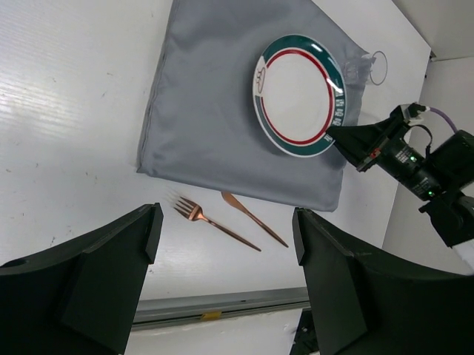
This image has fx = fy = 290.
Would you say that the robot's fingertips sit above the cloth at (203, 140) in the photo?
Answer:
No.
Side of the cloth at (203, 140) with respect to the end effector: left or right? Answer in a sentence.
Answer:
With respect to the fingers, the cloth at (203, 140) is located on the left.
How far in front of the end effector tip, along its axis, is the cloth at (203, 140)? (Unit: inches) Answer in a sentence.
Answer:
Along where the gripper points, the separation between its tips and the cloth at (203, 140) is 9.5in.
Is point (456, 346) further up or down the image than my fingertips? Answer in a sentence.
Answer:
In the image, point (456, 346) appears further down.
